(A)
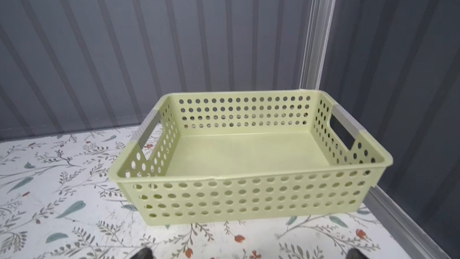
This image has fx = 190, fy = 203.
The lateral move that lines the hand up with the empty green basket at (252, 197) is 5 millimeters right.
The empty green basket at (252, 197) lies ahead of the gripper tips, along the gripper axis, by 107 millimeters.
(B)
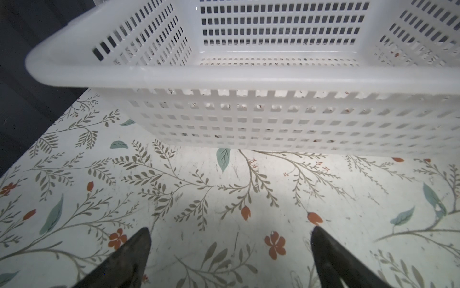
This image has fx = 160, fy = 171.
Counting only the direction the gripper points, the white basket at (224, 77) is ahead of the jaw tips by 21 millimeters.
